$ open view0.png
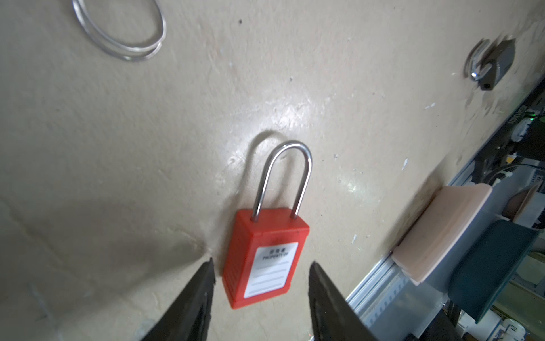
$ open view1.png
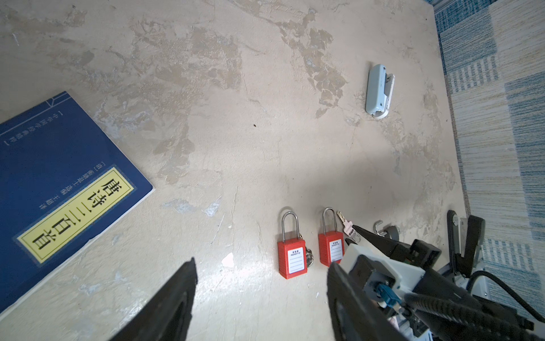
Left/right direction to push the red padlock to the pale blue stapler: right.
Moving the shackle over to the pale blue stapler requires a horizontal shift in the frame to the right.
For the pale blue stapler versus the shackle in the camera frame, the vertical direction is up.
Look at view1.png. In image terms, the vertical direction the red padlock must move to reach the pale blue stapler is up.
